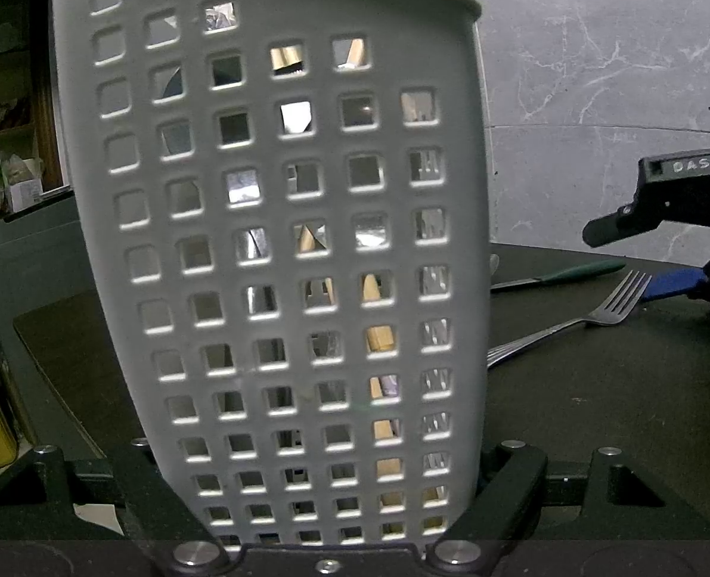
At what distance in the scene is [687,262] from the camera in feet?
1.252

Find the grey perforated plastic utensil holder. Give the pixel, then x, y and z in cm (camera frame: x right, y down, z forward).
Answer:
(275, 264), at (-1.4, -0.4, 7.8)

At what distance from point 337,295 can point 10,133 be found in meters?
2.044

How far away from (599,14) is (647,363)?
391 mm

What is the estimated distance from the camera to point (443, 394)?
3.52 inches

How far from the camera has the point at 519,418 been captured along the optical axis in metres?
0.183

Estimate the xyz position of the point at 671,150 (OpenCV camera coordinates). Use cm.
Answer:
(33.9, -15.0, 36.4)

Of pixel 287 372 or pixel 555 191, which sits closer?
pixel 287 372

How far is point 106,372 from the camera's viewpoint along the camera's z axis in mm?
265

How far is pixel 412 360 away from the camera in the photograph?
86mm

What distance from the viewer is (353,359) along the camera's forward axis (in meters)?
0.085

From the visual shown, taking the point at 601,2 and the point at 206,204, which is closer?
the point at 206,204

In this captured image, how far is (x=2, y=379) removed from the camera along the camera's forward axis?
3.593 ft

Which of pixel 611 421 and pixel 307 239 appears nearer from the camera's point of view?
pixel 307 239

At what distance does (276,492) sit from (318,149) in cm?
7.3

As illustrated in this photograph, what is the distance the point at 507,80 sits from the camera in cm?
45.9

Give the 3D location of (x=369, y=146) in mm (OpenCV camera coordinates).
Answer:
(3, -25, 75)

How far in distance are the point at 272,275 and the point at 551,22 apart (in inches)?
19.79
